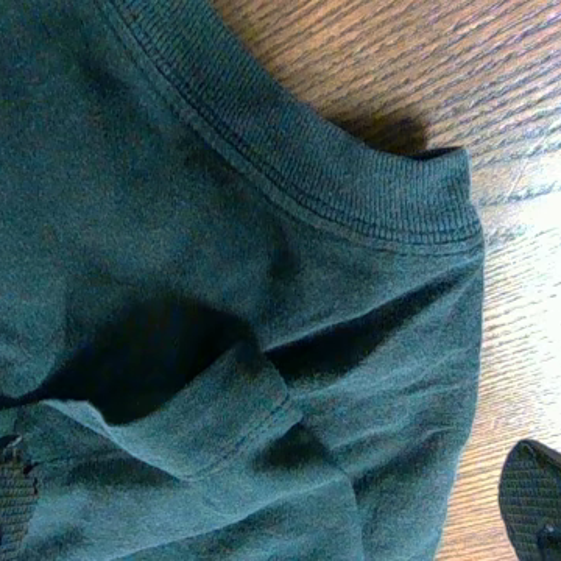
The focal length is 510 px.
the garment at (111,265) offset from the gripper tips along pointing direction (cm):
6
